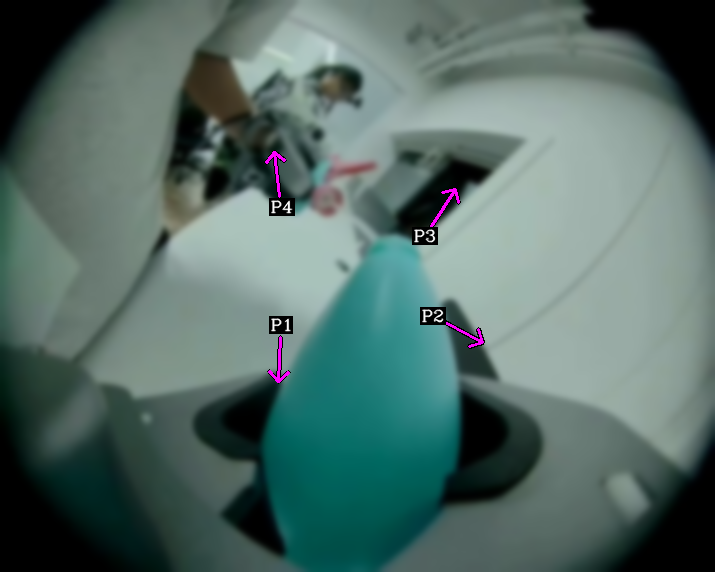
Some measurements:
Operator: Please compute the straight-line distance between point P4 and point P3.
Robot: 1.541 metres.
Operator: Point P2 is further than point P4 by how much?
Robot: 0.296 metres.
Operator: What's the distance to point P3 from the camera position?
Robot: 1.185 metres.
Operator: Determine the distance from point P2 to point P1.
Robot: 0.562 metres.
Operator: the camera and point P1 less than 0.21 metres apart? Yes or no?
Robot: Yes.
